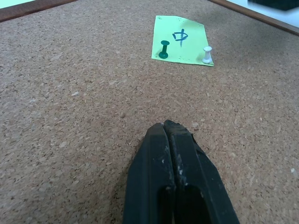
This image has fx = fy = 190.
Camera distance of the green note at (180,40) (centimetres)? Round it. Number only. -> 17
Which is closer: the white pushpin at (206,55), the point at (266,57)? -> white pushpin at (206,55)
Which is closer to where the photo was taken from, the point at (212,161) or the point at (68,50)? -> point at (212,161)
How far back from the lens is the green pushpin at (164,49) (centimetres)? Round it. Number only. -> 14
What's the as-the-crow-flies distance from the green note at (180,40) to the point at (212,161) (centimetres)? Round it. Number only. -> 12
I want to know how far the point at (222,128) is from the camera. (Unit: centimetres) Round it. Number only. -> 11
